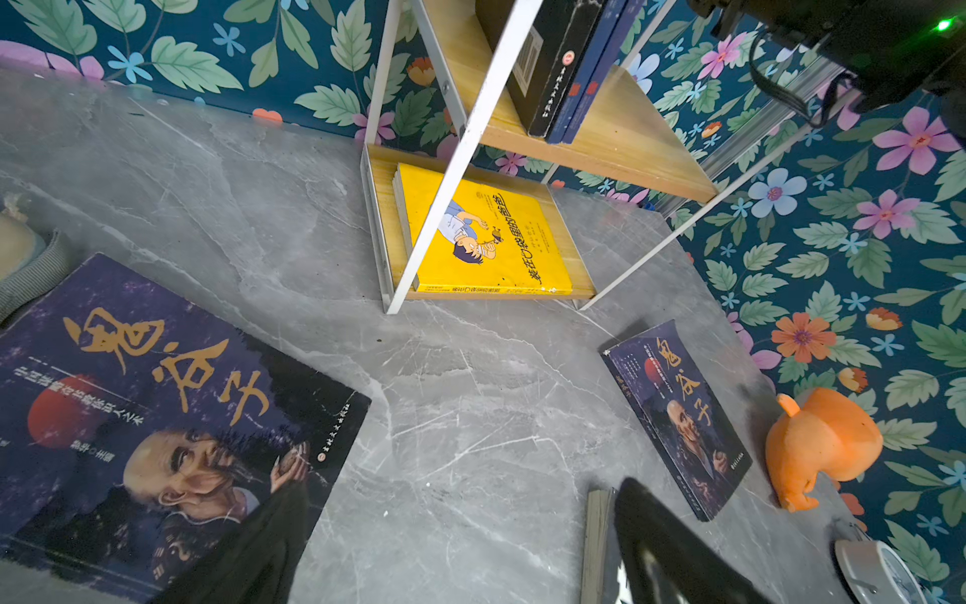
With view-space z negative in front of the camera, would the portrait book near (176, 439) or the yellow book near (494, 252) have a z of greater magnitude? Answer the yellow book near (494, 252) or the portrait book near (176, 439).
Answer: The yellow book.
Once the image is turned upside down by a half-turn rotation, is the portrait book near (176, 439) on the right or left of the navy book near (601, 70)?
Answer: Right.
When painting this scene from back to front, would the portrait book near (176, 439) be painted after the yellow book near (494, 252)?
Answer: Yes.
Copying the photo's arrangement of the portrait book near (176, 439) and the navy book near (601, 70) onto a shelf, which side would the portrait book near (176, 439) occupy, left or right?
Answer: Left.
